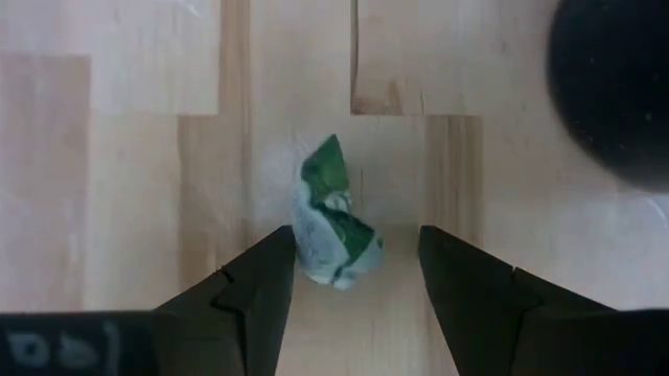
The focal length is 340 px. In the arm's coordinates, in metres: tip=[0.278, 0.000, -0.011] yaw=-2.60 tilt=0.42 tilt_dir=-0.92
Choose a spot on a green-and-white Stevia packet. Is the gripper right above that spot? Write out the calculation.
Green-and-white Stevia packet: pixel (340, 244)
Going straight down, the gripper lands at: (364, 243)
Error right in the image: about -0.008 m
Error up in the image: about 0.001 m
Image right, in the arm's axes = (cos(yaw), sin(yaw)) = (cos(-2.60), sin(-2.60)) = (-0.857, -0.516)
Image up, in the arm's axes = (-sin(yaw), cos(yaw)) = (0.516, -0.857)
Move = error right * image right + error up * image up = -0.008 * (-0.857, -0.516) + 0.001 * (0.516, -0.857) = (0.007, 0.003) m
Target = tip + move = (0.278, 0.000) + (0.007, 0.003) = (0.285, 0.003) m
Distance to move = sqrt(0.007^2 + 0.003^2) = 0.008 m
Lined up (within 0.02 m)? 0.008 < 0.02, so yes
